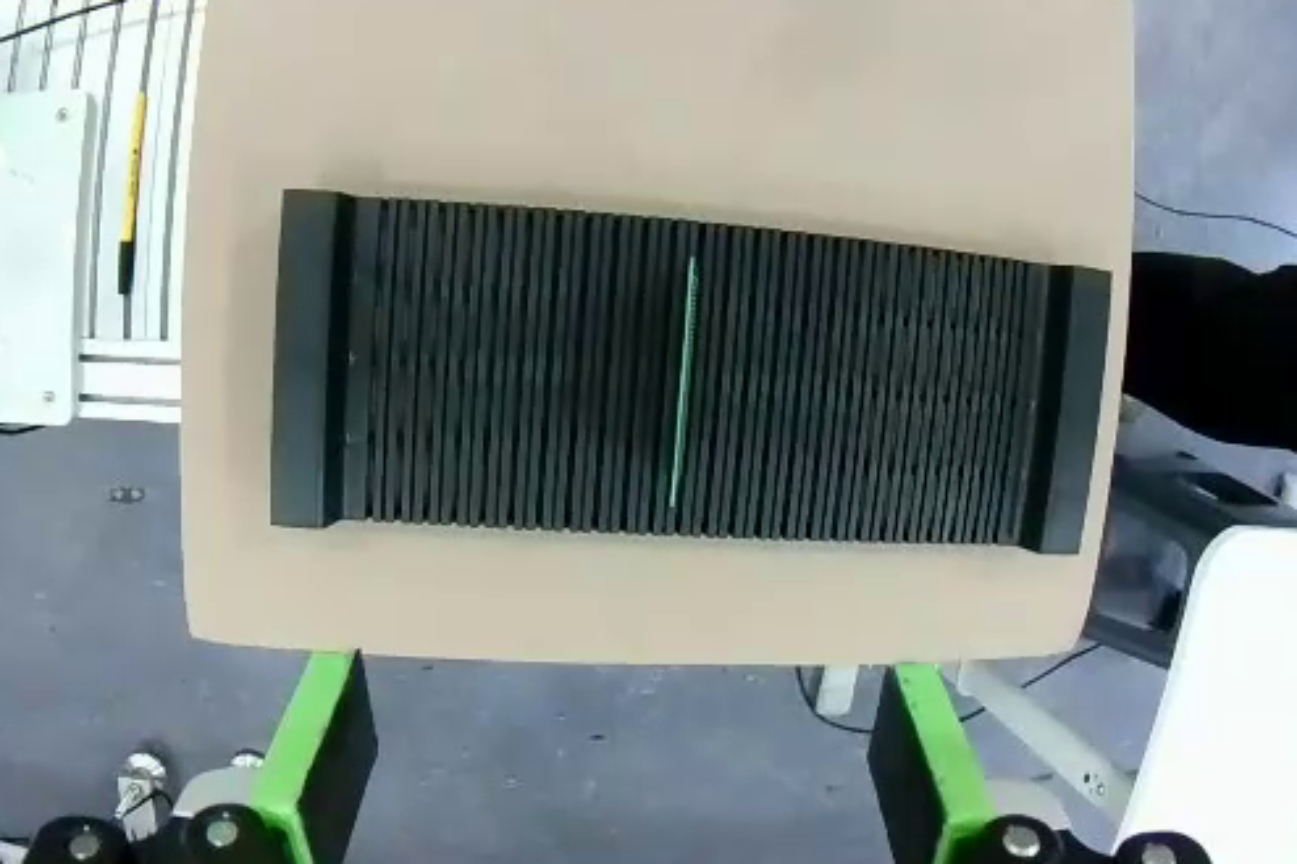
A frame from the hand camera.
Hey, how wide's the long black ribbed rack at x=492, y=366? In reality, the long black ribbed rack at x=492, y=366 is 17.5 centimeters wide.
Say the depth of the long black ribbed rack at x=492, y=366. Looking through the camera, the long black ribbed rack at x=492, y=366 is about 50.9 centimeters away.
